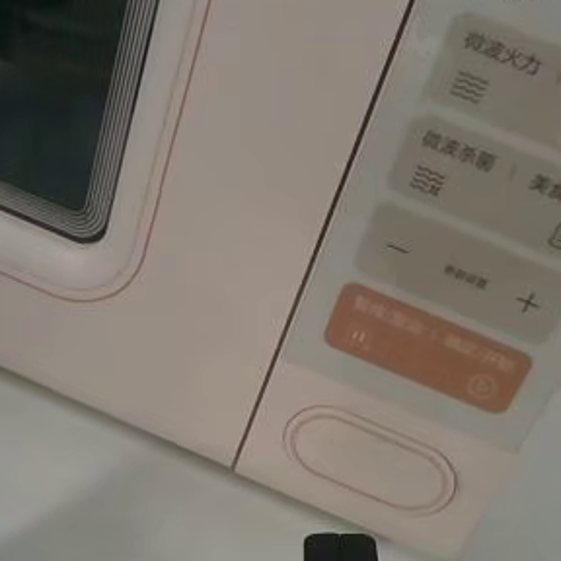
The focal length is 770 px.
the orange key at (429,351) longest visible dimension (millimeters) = 59
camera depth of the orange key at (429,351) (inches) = 9.0
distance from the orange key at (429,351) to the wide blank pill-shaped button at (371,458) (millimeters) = 45
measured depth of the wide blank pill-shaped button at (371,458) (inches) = 9.8
